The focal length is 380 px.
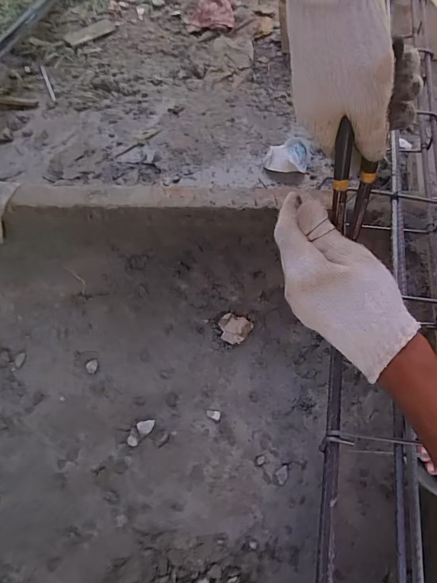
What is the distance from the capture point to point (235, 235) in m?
0.68

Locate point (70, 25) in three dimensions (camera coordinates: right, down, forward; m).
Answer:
(-0.353, -0.697, 1.138)

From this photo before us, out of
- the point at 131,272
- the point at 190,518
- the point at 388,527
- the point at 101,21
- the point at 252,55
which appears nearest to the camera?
the point at 388,527

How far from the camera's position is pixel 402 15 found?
2.518 ft

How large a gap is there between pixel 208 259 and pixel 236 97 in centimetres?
44.6

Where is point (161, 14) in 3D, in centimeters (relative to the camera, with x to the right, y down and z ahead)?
(-12.5, -73.9, 109.8)

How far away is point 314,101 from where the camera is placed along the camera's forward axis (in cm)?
26.3

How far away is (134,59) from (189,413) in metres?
0.88

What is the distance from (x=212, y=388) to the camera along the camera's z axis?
0.73 metres

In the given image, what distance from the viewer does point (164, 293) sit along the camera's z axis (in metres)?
0.78

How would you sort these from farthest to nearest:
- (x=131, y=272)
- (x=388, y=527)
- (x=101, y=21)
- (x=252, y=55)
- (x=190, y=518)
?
1. (x=101, y=21)
2. (x=252, y=55)
3. (x=131, y=272)
4. (x=190, y=518)
5. (x=388, y=527)

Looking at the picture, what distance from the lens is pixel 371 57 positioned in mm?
226

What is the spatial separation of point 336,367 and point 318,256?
12.1 centimetres

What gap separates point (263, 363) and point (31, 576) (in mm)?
490

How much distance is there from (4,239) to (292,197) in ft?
2.01

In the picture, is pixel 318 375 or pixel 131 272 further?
pixel 131 272

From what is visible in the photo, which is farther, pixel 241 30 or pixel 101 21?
pixel 101 21

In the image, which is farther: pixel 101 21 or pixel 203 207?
pixel 101 21

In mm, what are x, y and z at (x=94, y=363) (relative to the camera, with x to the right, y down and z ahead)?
(-214, 141, 796)

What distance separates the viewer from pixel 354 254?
0.28 m

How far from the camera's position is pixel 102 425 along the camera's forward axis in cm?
75.7

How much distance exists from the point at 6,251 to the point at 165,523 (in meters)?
0.57

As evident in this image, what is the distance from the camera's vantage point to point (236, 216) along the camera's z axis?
0.64m
